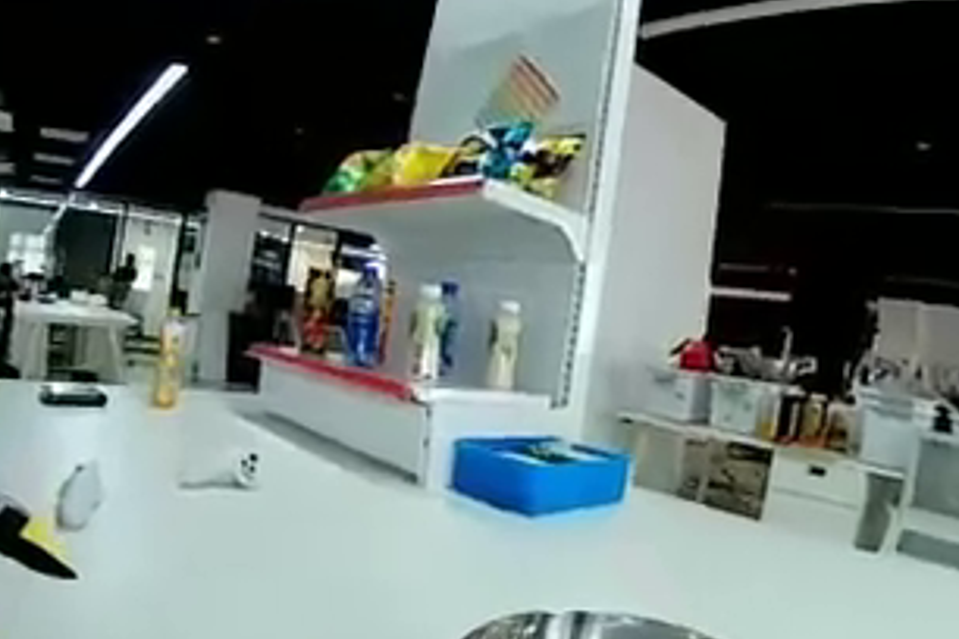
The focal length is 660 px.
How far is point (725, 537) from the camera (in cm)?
104.2
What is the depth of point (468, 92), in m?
1.603
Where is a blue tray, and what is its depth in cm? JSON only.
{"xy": [493, 471], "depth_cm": 106.7}
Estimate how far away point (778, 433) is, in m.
2.605
